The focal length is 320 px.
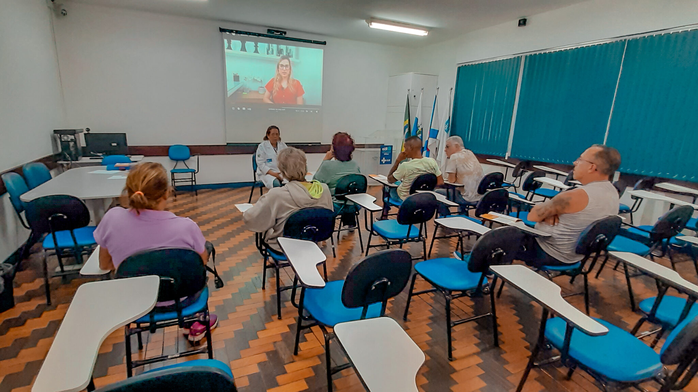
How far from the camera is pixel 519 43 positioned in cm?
524

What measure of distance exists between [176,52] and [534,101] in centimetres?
607

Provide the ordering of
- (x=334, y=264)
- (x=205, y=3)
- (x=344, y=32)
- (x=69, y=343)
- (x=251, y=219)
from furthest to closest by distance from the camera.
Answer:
1. (x=344, y=32)
2. (x=205, y=3)
3. (x=334, y=264)
4. (x=251, y=219)
5. (x=69, y=343)

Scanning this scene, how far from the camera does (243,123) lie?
6207 mm

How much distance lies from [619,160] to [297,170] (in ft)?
7.75

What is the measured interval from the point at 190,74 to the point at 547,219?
19.5 feet

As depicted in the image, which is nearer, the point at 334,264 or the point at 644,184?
the point at 334,264

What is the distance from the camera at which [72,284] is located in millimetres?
2766

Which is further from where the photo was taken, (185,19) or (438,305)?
(185,19)

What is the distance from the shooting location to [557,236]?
7.87 ft

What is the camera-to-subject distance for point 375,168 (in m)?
7.43

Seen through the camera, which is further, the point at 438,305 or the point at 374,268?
the point at 438,305

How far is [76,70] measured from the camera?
16.5ft

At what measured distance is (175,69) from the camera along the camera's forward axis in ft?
18.4

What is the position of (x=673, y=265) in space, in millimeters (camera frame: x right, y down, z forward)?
(3365, 722, 3311)

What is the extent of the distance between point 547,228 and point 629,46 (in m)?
3.31

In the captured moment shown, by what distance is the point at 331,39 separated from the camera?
6.60 meters

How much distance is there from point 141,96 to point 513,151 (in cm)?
646

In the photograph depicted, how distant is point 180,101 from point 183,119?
0.31 metres

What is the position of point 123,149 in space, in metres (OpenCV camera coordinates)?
(-3.52, -0.73, 4.99)

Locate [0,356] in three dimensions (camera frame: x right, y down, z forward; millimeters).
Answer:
(-2146, 991, 1965)

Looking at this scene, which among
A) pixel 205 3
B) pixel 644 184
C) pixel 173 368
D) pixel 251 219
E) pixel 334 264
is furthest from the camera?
pixel 205 3

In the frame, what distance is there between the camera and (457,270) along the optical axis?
2.23m
